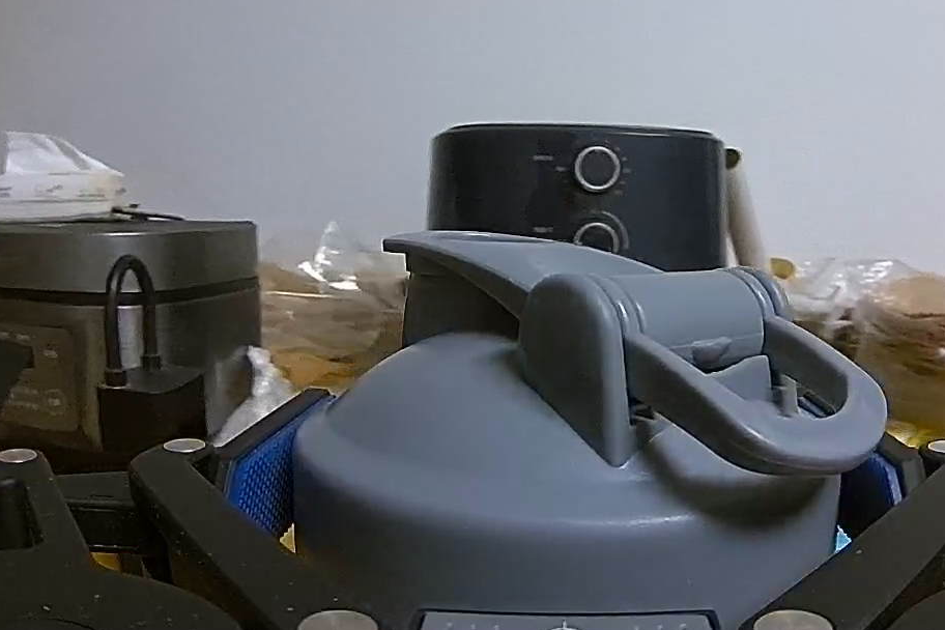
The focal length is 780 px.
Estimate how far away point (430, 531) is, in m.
0.09
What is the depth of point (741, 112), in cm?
109.3
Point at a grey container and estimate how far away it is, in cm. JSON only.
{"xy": [559, 490], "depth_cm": 8.8}
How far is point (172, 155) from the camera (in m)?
0.99
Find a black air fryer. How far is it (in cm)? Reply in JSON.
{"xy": [580, 200], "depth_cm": 58.5}
